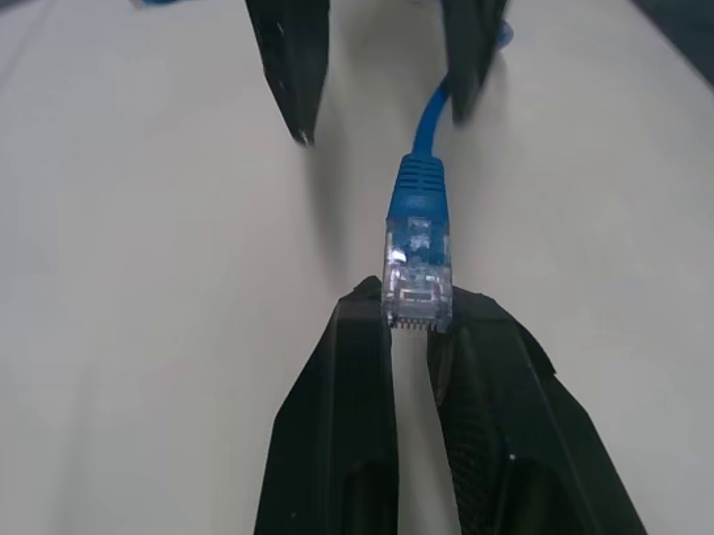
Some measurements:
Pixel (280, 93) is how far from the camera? around 12.7 centimetres
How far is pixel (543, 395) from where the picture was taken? around 6.5 centimetres
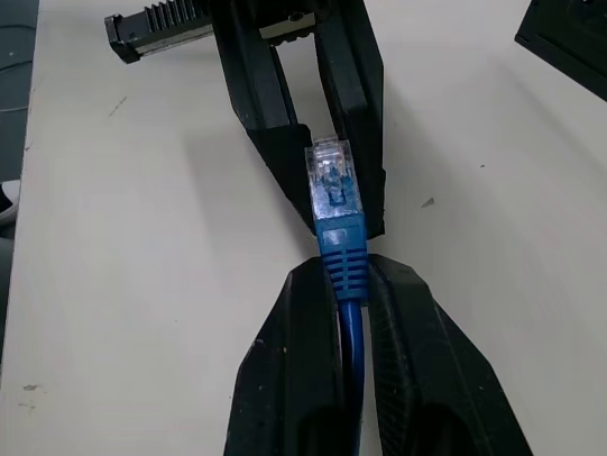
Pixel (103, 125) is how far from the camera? around 20.8 centimetres
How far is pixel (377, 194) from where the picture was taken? around 11.0 centimetres
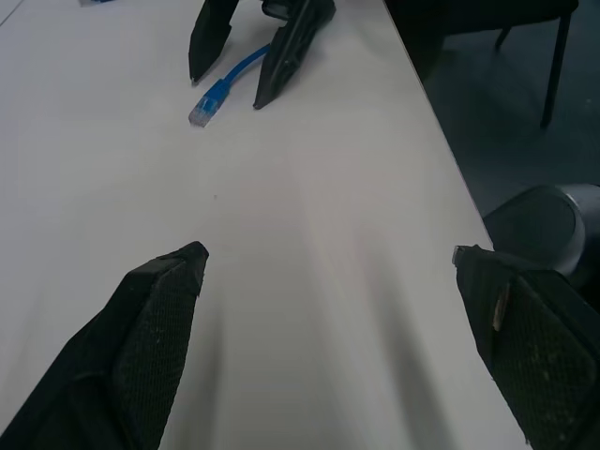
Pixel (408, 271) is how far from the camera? around 17.4 centimetres
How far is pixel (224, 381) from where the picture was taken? around 15.1 centimetres
